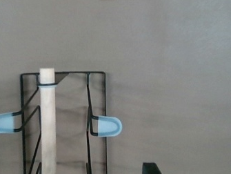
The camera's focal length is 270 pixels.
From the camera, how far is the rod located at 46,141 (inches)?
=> 9.5
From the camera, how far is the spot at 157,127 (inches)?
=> 17.1
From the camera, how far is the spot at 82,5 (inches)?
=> 15.8
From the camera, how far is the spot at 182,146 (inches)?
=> 17.4
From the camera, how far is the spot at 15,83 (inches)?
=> 15.9
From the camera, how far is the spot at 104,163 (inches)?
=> 17.0
